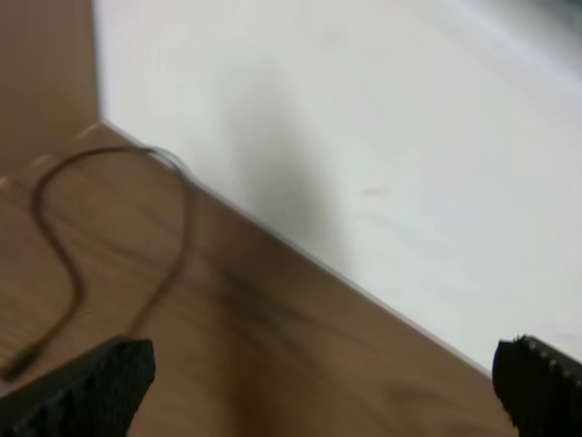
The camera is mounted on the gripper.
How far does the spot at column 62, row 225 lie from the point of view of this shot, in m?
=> 0.465
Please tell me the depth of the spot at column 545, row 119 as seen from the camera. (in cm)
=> 29.3
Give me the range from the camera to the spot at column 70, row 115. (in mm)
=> 496
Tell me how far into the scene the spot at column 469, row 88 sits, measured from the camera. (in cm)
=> 30.6
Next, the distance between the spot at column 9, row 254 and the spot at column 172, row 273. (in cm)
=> 16.2
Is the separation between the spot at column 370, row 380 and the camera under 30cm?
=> no
